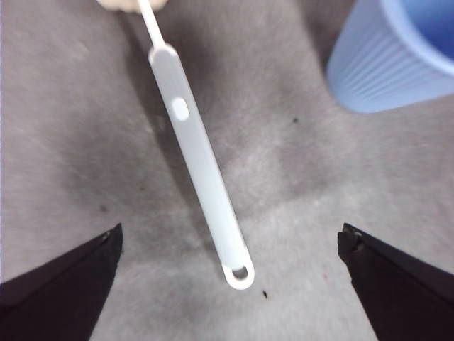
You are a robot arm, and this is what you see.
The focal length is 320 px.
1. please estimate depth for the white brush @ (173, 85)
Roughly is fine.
21 centimetres
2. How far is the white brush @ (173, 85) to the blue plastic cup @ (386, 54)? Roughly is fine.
13 centimetres
